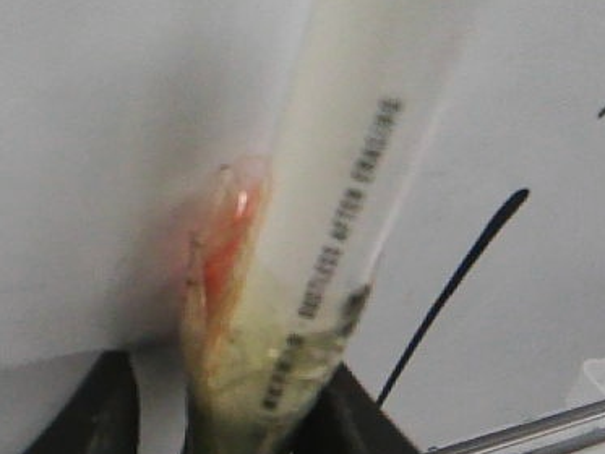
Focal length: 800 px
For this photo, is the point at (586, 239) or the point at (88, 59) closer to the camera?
The closer one is the point at (88, 59).
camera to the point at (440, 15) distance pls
67 mm, roughly.
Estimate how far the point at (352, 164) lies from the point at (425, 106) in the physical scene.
Straight line: 9 mm.
